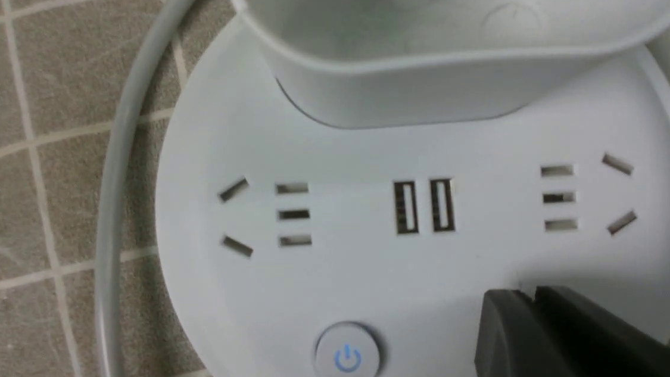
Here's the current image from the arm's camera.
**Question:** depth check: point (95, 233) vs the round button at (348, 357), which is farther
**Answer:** point (95, 233)

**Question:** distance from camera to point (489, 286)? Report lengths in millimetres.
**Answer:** 124 mm

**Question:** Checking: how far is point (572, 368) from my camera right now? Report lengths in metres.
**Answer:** 0.089 m

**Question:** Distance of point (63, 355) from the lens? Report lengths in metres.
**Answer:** 0.150 m

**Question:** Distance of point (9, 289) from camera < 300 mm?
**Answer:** yes

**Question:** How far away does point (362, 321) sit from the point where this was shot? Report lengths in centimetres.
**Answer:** 12.3 cm

